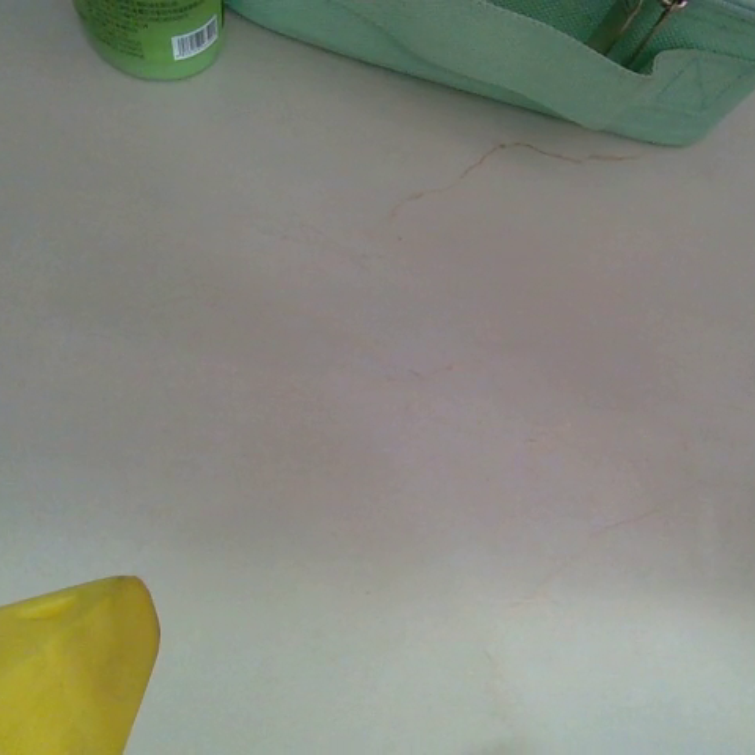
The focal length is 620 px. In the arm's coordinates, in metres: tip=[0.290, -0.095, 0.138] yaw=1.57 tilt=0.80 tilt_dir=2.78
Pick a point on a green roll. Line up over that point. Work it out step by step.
Green roll: pixel (148, 30)
Going straight down, the gripper lands at: (336, 580)
Error right in the picture ≈ -0.074 m
Error up in the picture ≈ 0.176 m
Picture right, in the arm's axes = (cos(yaw), sin(yaw)) = (cos(1.57), sin(1.57)) = (0.001, 1.000)
Picture up, in the arm's axes = (-sin(yaw), cos(yaw)) = (-1.000, 0.001)
Move = error right × picture right + error up × picture up = -0.074 × (0.001, 1.000) + 0.176 × (-1.000, 0.001) = (-0.176, -0.074) m
New position = tip + move = (0.290, -0.095) + (-0.176, -0.074) = (0.114, -0.169) m
Length of the move = √((-0.176)² + (-0.074)²) = 0.191 m
Already lined up (within 0.02 m)? 0.191 ≥ 0.02, so no
